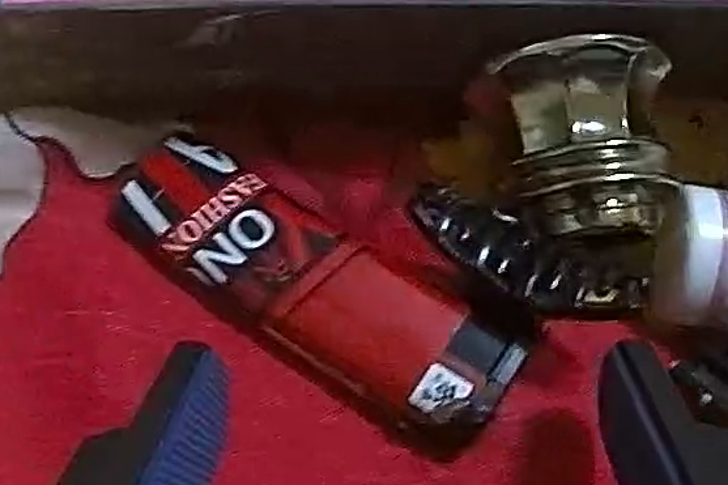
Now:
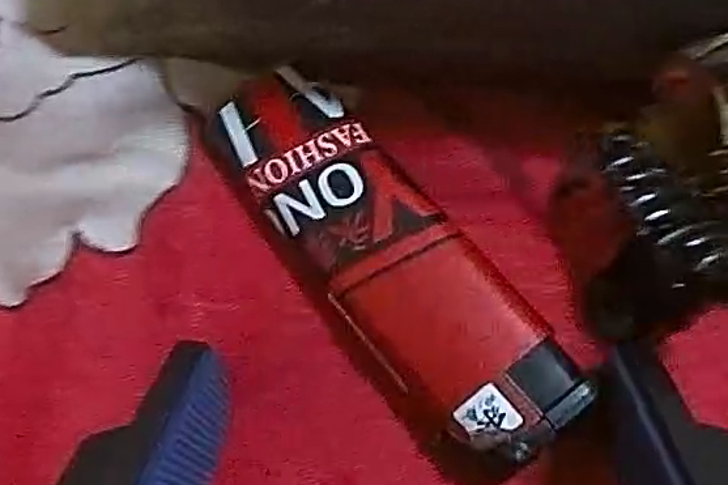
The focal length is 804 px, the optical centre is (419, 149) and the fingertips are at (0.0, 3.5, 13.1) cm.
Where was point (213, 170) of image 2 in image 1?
[60, 205]
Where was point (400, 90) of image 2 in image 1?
[234, 124]
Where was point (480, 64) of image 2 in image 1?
[307, 95]
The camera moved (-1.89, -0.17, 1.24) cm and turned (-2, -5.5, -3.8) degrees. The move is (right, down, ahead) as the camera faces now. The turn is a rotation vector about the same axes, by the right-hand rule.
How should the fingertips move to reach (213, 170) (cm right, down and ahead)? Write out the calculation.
In image 1: (60, 205)
Lens distortion: too large to triangulate
Depth ≈ 13.5 cm
Right of the camera = (x - centre x) * depth / focal length = (213 - 419) * 13.5 / 804 = -3.5 cm
Down from the camera = (y - centre y) * depth / focal length = (170 - 149) * 13.5 / 804 = 0.4 cm
From the fingertips = (right, down, depth) - fingertips = (-3.5, 0.4, 13.5) - (0.0, 3.5, 13.1) = (-3.5, -3.1, 0.4) cm
Between the fingers? no
